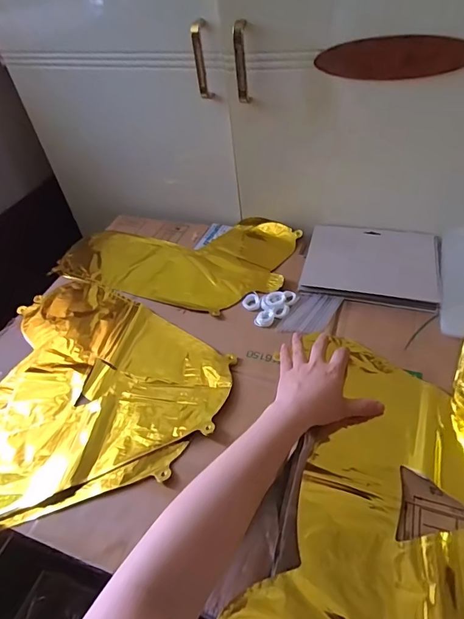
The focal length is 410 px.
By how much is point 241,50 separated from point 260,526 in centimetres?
59.4

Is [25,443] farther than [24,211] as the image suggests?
No

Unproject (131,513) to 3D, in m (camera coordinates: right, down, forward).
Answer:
(-0.105, 0.214, 0.426)

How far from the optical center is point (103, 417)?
0.507 meters

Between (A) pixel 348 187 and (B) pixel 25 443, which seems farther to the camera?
(A) pixel 348 187

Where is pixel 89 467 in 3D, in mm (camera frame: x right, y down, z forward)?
(-162, 179, 462)

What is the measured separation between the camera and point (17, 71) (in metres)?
0.841

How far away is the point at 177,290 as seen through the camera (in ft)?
2.169

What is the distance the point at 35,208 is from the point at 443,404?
1009 millimetres

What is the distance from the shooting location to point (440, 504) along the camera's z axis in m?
0.400

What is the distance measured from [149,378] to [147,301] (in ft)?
0.490

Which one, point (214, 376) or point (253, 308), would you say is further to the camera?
point (253, 308)

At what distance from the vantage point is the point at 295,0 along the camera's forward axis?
1.968 ft

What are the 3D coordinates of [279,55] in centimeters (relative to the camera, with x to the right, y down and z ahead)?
(6.7, -36.1, 58.0)

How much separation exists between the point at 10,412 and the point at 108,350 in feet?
0.468

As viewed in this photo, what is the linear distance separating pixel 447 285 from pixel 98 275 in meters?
0.566

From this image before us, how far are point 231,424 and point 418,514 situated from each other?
209mm

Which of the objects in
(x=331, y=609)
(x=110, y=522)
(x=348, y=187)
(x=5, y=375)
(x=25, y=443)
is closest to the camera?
(x=331, y=609)

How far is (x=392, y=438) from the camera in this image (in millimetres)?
446

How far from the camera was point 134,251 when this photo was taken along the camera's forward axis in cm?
74.7

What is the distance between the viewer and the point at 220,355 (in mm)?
549

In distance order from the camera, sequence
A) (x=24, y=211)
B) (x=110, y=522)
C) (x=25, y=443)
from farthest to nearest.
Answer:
(x=24, y=211) > (x=25, y=443) > (x=110, y=522)

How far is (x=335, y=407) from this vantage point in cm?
44.6
